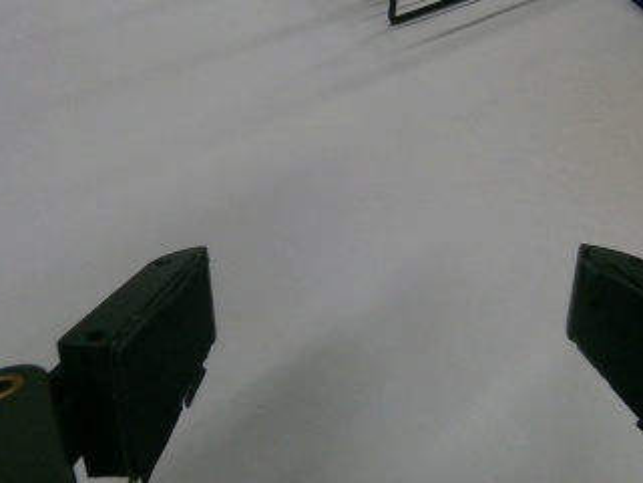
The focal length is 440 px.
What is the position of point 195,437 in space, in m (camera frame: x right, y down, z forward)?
(-0.037, 0.058, 0.131)

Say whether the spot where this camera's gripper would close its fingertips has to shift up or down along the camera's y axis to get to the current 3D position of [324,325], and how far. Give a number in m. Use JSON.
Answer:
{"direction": "down", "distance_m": 0.022}

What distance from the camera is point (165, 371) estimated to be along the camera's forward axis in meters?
0.077

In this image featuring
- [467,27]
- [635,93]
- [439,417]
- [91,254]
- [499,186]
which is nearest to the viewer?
[439,417]

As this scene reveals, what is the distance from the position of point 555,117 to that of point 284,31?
16.3cm

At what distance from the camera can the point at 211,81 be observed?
23.2 cm

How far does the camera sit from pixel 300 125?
0.213 metres

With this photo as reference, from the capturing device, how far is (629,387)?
0.075m

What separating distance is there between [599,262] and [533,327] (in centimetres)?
7.9

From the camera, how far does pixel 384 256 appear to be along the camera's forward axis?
17.0 centimetres

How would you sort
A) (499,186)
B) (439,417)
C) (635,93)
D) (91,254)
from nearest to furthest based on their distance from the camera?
1. (439,417)
2. (91,254)
3. (499,186)
4. (635,93)

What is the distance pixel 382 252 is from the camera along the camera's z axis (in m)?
0.171

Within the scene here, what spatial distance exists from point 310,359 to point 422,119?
136 mm

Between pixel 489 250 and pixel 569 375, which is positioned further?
pixel 489 250

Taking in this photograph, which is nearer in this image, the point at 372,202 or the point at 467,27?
the point at 372,202

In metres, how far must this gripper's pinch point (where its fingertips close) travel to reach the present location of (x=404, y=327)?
0.048

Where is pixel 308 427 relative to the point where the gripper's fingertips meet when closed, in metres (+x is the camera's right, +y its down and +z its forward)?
(-0.020, 0.049, 0.020)

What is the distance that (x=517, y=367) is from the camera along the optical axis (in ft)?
0.475

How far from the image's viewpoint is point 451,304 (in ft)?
0.519

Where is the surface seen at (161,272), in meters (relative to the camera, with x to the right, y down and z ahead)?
(-0.030, 0.006, 0.085)

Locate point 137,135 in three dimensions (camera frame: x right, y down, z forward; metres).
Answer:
(-0.085, -0.049, 0.206)

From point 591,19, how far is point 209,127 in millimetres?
269

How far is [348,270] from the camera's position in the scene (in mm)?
166

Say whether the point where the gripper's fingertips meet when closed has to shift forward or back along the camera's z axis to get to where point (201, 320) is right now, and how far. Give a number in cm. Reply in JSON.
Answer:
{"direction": "back", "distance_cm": 2.2}

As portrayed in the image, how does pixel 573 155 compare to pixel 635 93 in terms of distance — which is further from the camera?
pixel 635 93

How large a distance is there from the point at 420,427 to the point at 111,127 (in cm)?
18.6

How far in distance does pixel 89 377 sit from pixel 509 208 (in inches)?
6.73
